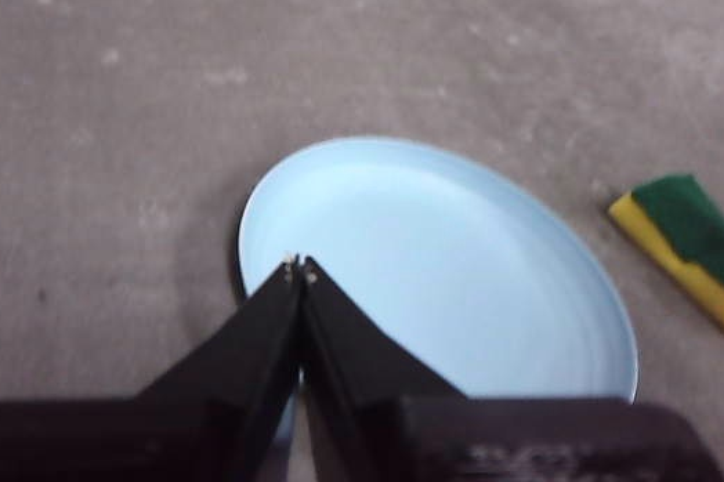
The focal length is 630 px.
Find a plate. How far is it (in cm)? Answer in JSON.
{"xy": [462, 267], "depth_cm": 35.0}
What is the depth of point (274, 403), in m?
0.095
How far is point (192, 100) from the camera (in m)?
0.417
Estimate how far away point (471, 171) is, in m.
0.394
